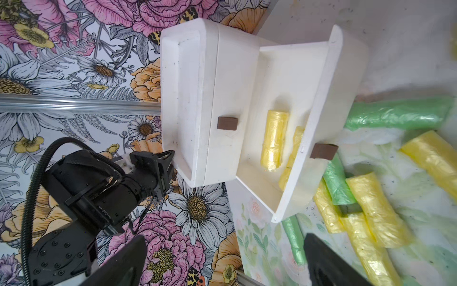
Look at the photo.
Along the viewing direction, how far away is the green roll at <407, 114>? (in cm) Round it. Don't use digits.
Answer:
Twenty-one centimetres.
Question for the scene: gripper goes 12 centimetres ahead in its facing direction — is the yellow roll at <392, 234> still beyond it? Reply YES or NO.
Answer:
NO.
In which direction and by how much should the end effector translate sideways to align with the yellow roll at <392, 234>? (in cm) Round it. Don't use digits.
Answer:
Twenty-four centimetres to the right.
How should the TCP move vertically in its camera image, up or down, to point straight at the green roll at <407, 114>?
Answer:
Up.
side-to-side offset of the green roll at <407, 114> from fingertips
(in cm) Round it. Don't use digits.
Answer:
Twenty-four centimetres to the right.
